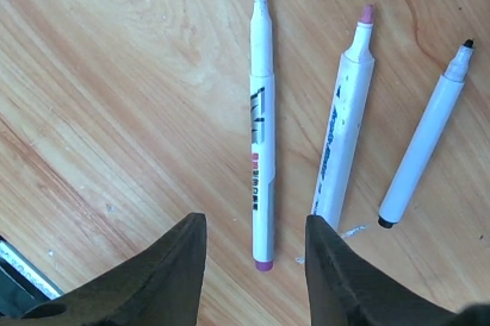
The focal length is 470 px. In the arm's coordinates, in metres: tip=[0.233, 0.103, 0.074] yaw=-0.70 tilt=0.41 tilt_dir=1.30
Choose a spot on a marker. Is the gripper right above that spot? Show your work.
Marker: at (448, 88)
Where the gripper would land: (285, 144)
Error right in the image ≈ 0.062 m
Error up in the image ≈ 0.033 m
Image right, in the arm's axes = (cos(yaw), sin(yaw)) = (cos(-0.70), sin(-0.70)) = (0.765, -0.644)
Image up, in the arm's axes = (-sin(yaw), cos(yaw)) = (0.644, 0.765)
Move = error right × image right + error up × image up = 0.062 × (0.765, -0.644) + 0.033 × (0.644, 0.765) = (0.069, -0.015) m
New position = tip + move = (0.233, 0.103) + (0.069, -0.015) = (0.302, 0.088) m
Length of the move = √(0.069² + (-0.015)²) = 0.071 m
Lined up (within 0.02 m)? 0.071 ≥ 0.02, so no
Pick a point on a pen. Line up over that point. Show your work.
Pen: at (260, 80)
Where the gripper would land: (285, 144)
Error right in the image ≈ -0.009 m
Error up in the image ≈ 0.032 m
Image right, in the arm's axes = (cos(yaw), sin(yaw)) = (cos(-0.70), sin(-0.70)) = (0.765, -0.644)
Image up, in the arm's axes = (-sin(yaw), cos(yaw)) = (0.644, 0.765)
Move = error right × image right + error up × image up = -0.009 × (0.765, -0.644) + 0.032 × (0.644, 0.765) = (0.014, 0.030) m
New position = tip + move = (0.233, 0.103) + (0.014, 0.030) = (0.247, 0.133) m
Length of the move = √(0.014² + 0.030²) = 0.033 m
Already lined up (within 0.02 m)? 0.033 ≥ 0.02, so no
